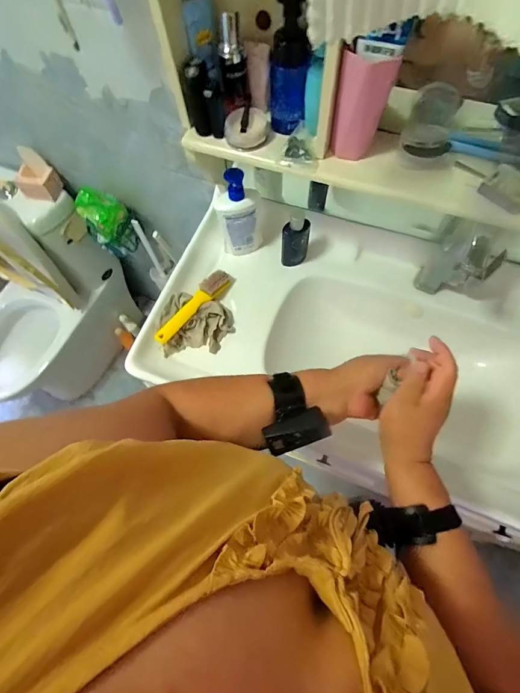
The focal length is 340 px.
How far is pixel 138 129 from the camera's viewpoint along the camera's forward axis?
2.486 ft

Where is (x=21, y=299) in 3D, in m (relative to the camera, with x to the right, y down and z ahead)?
(-0.968, -0.192, 1.382)

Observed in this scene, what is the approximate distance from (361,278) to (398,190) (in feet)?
0.851

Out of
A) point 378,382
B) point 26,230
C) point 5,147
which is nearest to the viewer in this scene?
point 378,382

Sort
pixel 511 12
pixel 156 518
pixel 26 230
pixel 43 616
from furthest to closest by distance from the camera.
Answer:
pixel 26 230 > pixel 511 12 > pixel 156 518 > pixel 43 616

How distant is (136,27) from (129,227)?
1.812 feet

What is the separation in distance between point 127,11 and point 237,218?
1.076 feet

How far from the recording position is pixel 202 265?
75.4cm

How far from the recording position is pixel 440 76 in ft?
2.424

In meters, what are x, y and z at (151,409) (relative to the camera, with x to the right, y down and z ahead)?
(-0.113, 0.066, 0.354)

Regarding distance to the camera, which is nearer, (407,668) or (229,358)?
(407,668)

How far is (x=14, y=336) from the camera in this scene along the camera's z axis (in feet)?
4.598

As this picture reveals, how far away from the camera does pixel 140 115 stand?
709 millimetres

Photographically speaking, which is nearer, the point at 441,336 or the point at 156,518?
the point at 156,518

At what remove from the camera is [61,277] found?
45.66 inches

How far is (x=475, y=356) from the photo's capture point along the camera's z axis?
2.371 ft

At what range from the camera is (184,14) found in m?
0.446

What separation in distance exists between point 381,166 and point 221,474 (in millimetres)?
494

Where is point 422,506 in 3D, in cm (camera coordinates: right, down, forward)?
(16.9, 16.7, 35.3)

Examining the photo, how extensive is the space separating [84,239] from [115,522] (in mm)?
1143

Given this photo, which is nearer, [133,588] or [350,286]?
[133,588]

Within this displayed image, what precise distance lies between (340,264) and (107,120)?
0.620 meters

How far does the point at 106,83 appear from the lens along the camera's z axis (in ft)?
2.133
